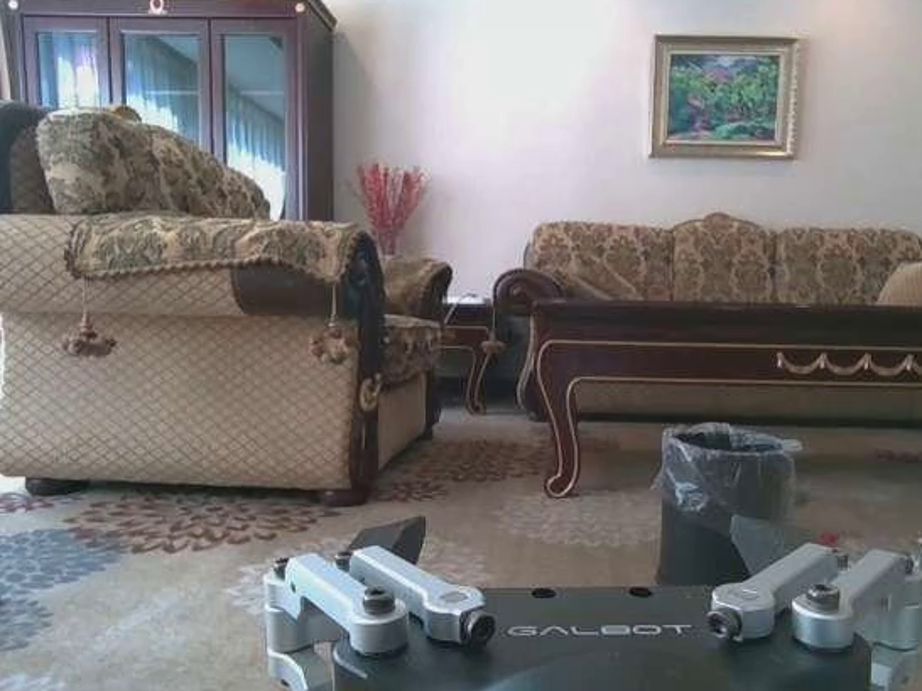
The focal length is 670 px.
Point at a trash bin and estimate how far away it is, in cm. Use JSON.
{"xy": [726, 482], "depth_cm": 106.1}
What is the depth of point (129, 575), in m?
1.16
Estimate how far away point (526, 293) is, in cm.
283.5
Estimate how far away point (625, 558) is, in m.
1.31
